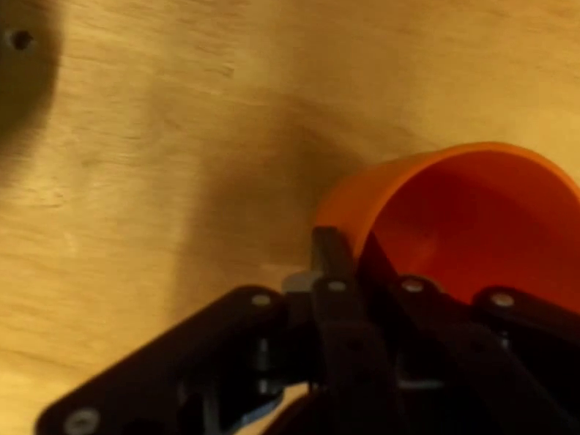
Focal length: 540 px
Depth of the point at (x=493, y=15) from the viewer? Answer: 261 millimeters from the camera.
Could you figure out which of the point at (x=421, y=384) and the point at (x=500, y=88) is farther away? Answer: The point at (x=500, y=88), I'd say.
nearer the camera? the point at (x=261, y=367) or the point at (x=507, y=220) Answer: The point at (x=261, y=367) is nearer.
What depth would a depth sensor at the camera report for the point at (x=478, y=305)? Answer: That's 125 millimeters.
